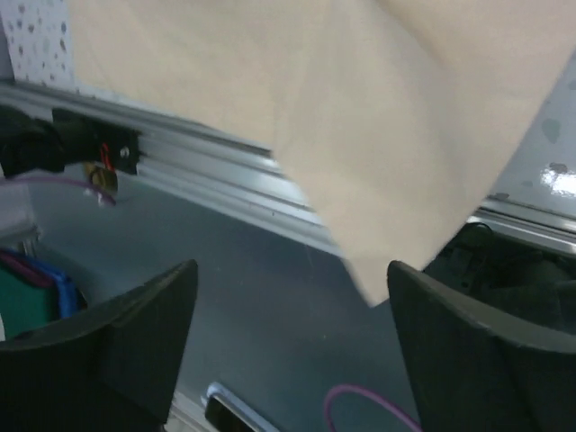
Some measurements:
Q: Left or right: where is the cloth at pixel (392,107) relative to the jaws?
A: right
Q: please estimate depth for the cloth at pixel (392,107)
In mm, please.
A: 317mm
